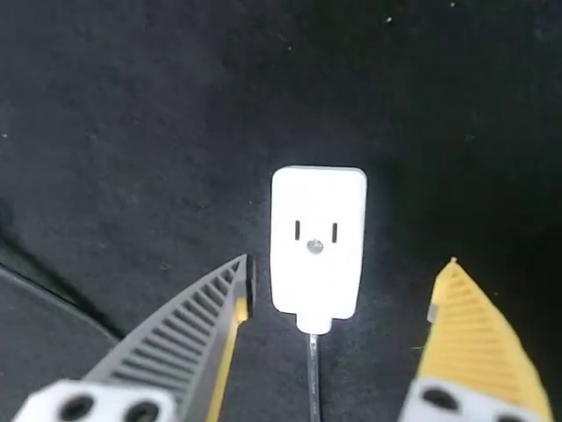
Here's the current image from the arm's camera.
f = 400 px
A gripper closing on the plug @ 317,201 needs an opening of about 0.027m.
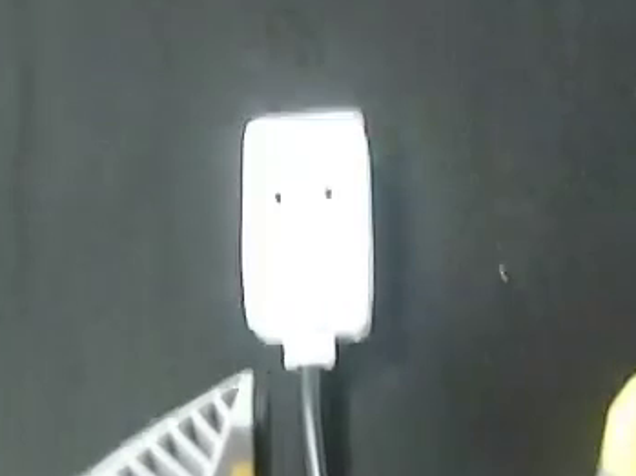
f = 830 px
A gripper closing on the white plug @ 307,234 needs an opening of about 0.030m.
